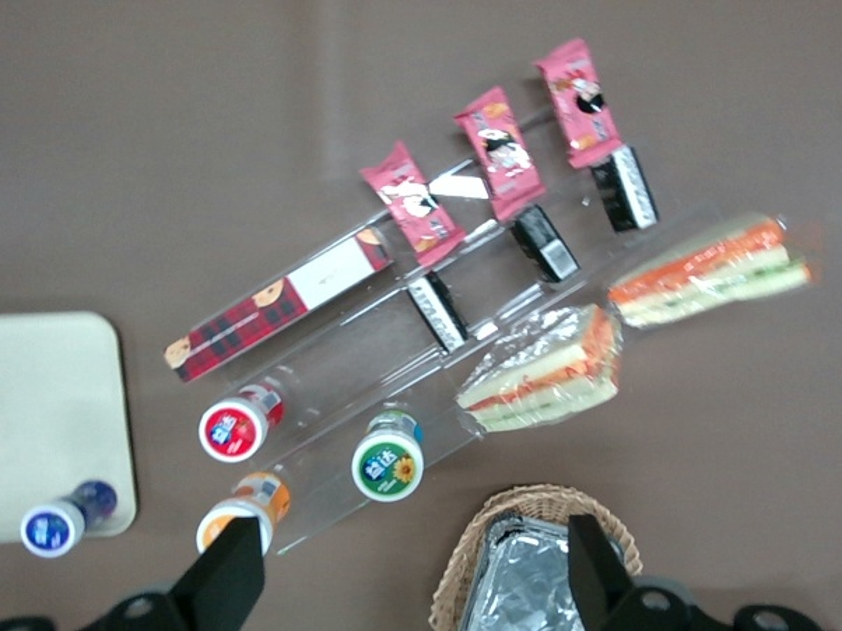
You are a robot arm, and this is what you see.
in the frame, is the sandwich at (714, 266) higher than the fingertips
Yes.

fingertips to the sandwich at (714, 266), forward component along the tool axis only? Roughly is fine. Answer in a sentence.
Looking down the gripper's axis, the fingertips are behind the sandwich at (714, 266) by 0.28 m.

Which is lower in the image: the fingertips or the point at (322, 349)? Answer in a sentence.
The fingertips are lower in the image.

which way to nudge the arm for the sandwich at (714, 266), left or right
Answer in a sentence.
With respect to the fingers, the sandwich at (714, 266) is located on the right.

